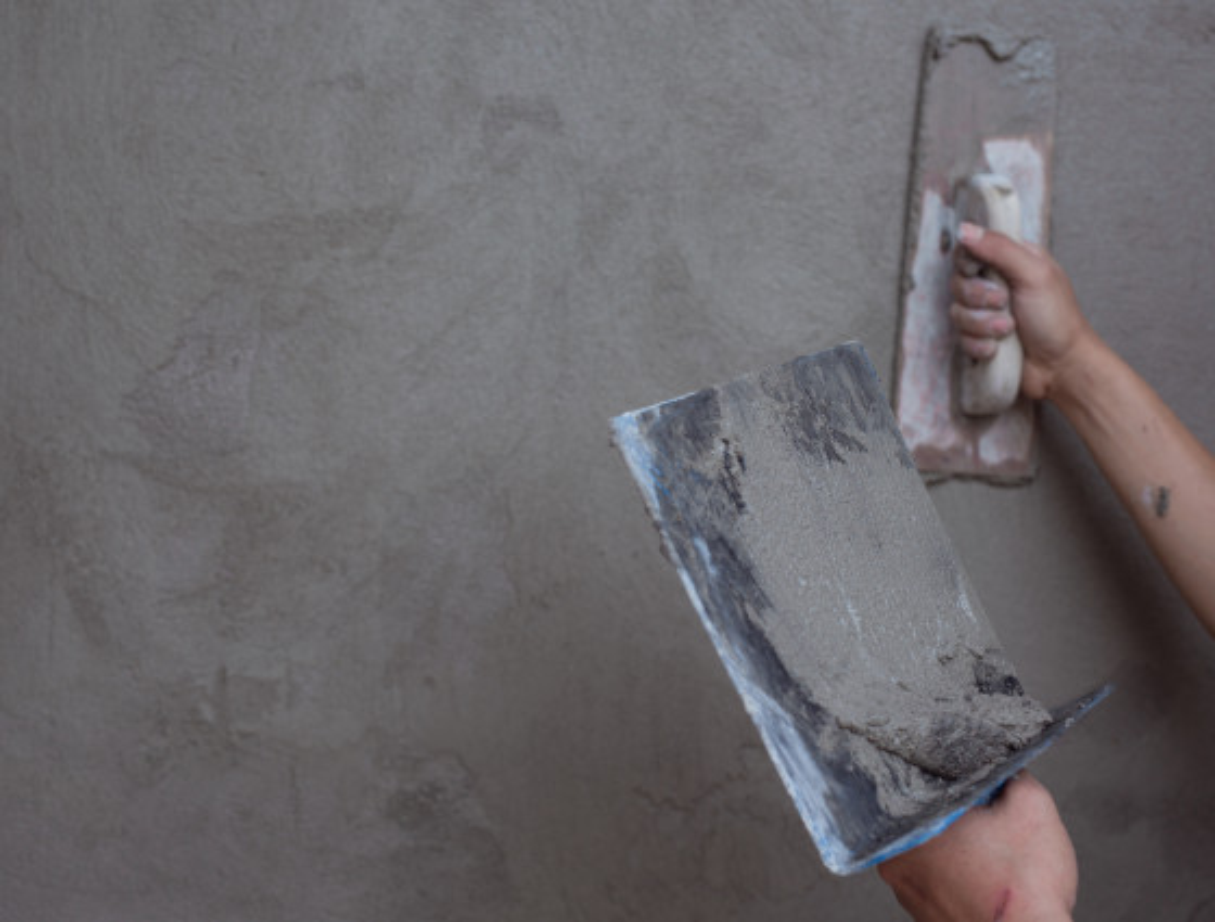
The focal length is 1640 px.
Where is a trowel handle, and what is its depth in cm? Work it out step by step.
Pixel: (1009, 354)
Edges: (990, 415), (992, 174)
Size in the image = sqrt((992 - 990)^2 + (415 - 174)^2) = 241 px
True size ≈ 14.0 cm
Distance from the camera = focal length * true size / size in the image = 1640 * 14.0 / 241 = 95.3 cm
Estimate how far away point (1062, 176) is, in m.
0.994
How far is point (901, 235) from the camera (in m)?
0.972
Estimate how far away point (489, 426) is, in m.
0.898
